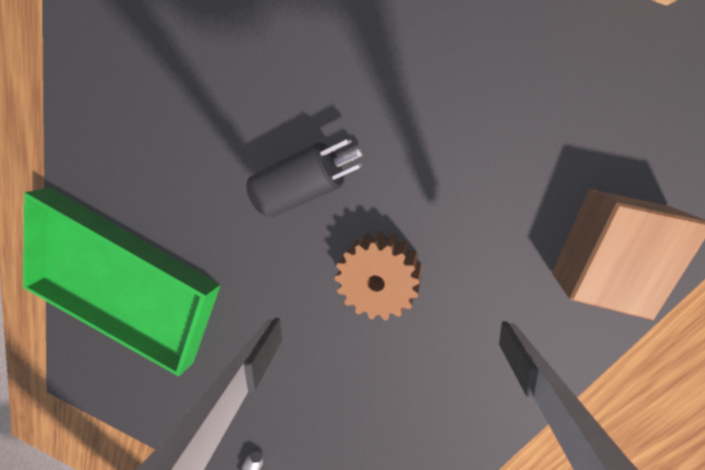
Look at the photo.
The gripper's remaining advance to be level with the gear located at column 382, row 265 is 45 mm.
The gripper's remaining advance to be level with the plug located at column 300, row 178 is 43 mm.
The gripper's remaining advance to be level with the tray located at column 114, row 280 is 99 mm.
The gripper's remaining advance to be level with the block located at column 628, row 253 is 18 mm.
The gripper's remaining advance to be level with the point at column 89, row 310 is 102 mm.
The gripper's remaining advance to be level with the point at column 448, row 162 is 57 mm.
